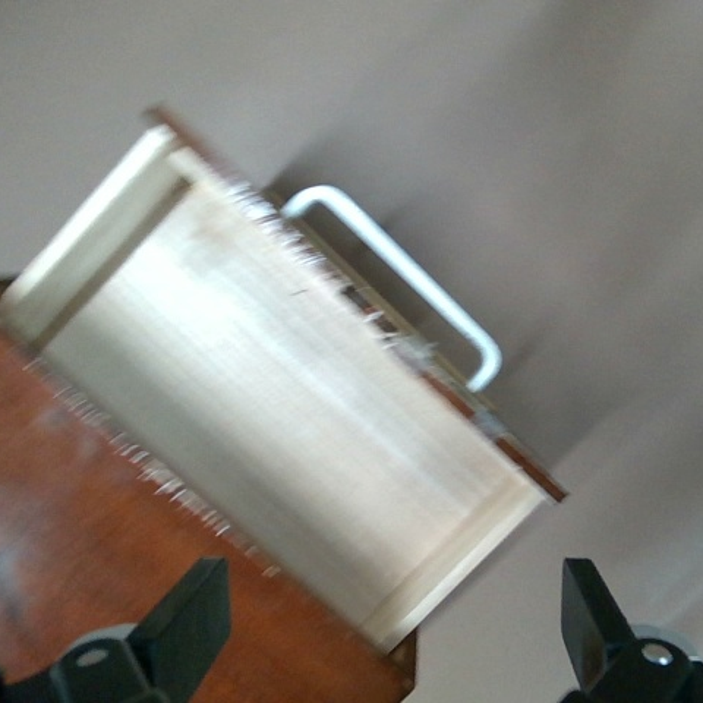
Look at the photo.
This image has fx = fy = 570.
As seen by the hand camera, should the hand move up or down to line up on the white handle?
Up.

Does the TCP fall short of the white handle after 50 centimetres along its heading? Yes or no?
No.

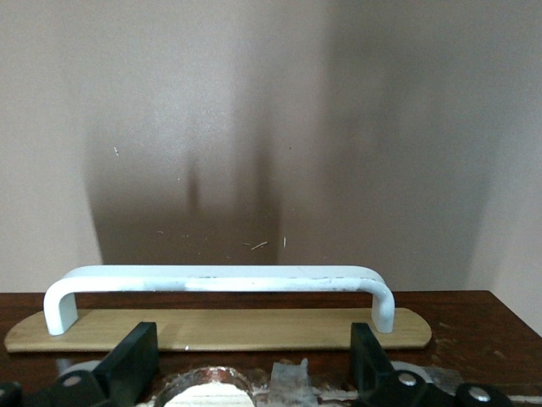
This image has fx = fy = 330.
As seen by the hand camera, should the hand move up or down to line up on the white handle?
Up.

